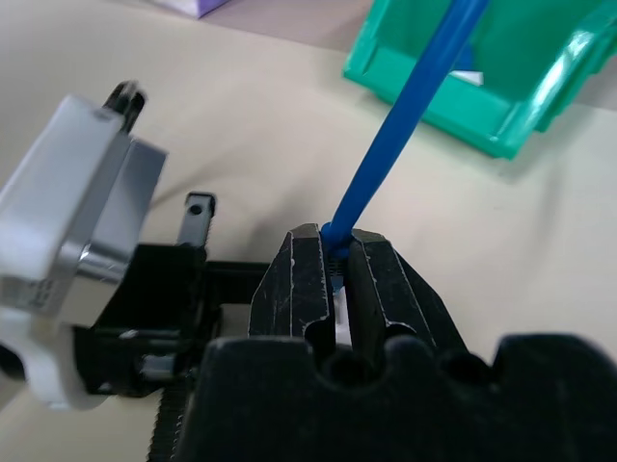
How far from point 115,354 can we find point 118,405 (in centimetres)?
4.6

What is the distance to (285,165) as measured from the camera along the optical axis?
22.7 cm

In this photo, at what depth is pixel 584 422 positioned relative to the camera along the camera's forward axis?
47mm

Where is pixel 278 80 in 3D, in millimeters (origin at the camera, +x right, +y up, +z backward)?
(-18, 109, -280)

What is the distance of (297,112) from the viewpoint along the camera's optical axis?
0.256 metres

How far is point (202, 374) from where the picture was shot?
57 millimetres

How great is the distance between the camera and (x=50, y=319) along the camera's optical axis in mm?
98

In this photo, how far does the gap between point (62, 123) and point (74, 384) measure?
0.078m

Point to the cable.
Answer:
(415,107)

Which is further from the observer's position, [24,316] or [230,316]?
[230,316]

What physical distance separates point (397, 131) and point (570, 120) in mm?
223

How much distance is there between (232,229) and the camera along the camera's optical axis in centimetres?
20.0

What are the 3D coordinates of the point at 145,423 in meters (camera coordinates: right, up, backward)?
(-0.060, -0.074, -0.144)

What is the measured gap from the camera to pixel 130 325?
0.374 feet

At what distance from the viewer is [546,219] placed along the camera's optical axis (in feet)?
0.648

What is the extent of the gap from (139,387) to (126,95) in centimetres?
9.7

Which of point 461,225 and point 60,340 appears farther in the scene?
point 461,225
